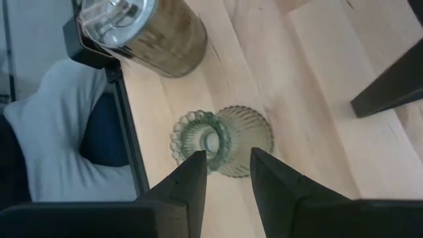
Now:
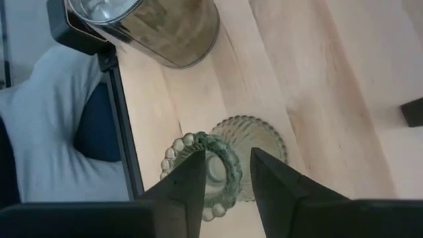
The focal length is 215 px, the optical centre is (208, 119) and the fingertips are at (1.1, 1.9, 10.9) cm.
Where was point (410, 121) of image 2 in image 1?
[357, 114]
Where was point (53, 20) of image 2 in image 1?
[68, 41]
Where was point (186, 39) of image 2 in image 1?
[179, 55]
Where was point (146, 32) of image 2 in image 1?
[146, 51]
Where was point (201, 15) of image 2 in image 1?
[190, 35]
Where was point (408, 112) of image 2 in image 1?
[355, 106]
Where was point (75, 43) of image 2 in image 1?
[86, 60]
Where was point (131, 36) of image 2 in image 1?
[134, 54]
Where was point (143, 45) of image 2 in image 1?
[144, 61]
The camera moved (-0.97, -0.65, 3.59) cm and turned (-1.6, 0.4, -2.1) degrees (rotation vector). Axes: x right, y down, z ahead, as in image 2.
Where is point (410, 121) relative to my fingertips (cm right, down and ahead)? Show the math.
Same point in image 1: (357, 114)
Lens distortion: small
With the camera's turn undone = (357, 114) rotated by (1.6, -0.4, 2.1) degrees = (355, 113)
Disparity in x = 355 - 410 = -55 px
Pixels from centre = 355 - 208 = 147 px
Depth = (focal length * move right - pixels from centre * move ahead) / disparity = (215 * (-0.97) - 147 * 3.59) / (-55) = (-208.55 - 527.73) / (-55) = -736.28 / (-55) = 13.4 cm
Right of the camera = (x - centre x) * depth / focal length = (410 - 208) * 13.4 / 215 = 12.6 cm
Down from the camera = (y - centre y) * depth / focal length = (121 - 119) * 13.4 / 215 = 0.1 cm
Offset = (right, down, depth) - fingertips = (12.6, 0.1, 13.4) - (1.1, 1.9, 10.9) = (11.5, -1.8, 2.5) cm
Between the fingers? no
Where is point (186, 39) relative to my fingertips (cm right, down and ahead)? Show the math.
Same point in image 1: (179, 55)
Lens distortion: small
With the camera's turn undone = (179, 55) rotated by (1.6, -0.4, 2.1) degrees = (180, 47)
Disparity in y = 47 - 39 = 8 px, too small to triangulate
Depth: about 16.6 cm
Right of the camera = (x - centre x) * depth / focal length = (186 - 208) * 16.6 / 215 = -1.7 cm
Down from the camera = (y - centre y) * depth / focal length = (39 - 119) * 16.6 / 215 = -6.2 cm
Offset = (right, down, depth) - fingertips = (-1.7, -6.2, 16.6) - (1.1, 1.9, 10.9) = (-2.8, -8.1, 5.7) cm
Between the fingers? no
